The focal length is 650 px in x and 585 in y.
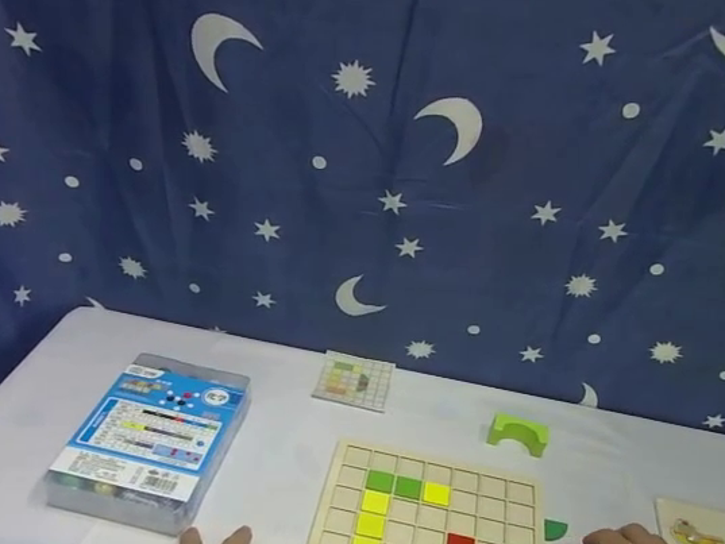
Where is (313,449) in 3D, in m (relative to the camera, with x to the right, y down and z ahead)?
(-0.052, 0.207, 0.659)

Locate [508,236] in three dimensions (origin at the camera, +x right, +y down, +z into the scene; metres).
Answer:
(0.149, -0.039, 0.672)

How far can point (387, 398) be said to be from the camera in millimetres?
753

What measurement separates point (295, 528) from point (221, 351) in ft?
0.924

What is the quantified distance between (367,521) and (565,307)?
0.345 meters

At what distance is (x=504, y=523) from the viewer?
0.612 meters

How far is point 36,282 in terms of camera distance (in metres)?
0.753

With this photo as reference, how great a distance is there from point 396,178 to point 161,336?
37.4cm

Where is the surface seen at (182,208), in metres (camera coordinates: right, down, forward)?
(-0.190, -0.073, 0.694)

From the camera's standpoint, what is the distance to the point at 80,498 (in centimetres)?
54.8

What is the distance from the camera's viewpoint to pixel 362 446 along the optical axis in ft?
2.205

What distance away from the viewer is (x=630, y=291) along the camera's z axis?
2.326 ft

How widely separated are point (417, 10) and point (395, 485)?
474 mm

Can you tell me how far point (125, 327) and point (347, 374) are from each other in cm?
28.4

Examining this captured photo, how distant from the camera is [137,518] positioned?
541 mm

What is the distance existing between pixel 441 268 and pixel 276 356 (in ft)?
0.789

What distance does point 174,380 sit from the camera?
0.671 meters

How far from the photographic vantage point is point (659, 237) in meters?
0.668
